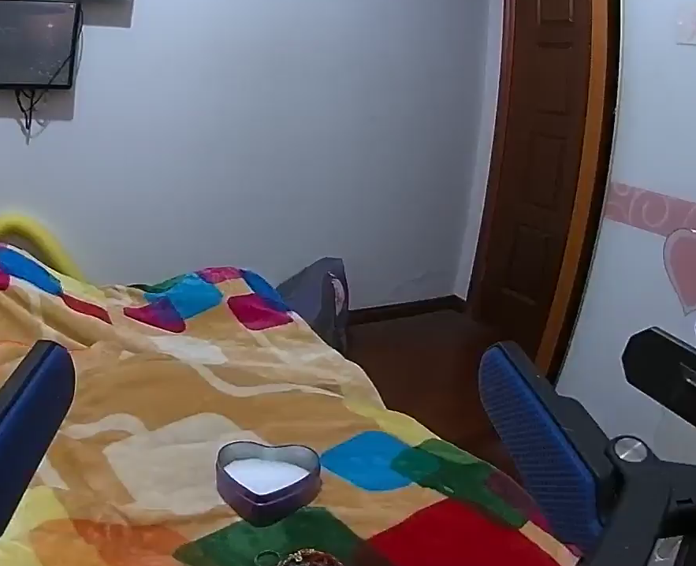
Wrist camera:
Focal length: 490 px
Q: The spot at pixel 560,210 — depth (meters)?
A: 1.969 m
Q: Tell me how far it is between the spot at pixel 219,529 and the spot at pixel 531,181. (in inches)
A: 81.2 in
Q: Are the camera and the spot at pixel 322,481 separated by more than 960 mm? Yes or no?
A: No
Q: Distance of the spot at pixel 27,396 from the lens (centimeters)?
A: 8.5 cm
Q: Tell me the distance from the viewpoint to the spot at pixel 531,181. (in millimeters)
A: 2087 mm
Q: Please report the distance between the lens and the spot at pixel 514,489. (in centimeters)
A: 49.2 cm
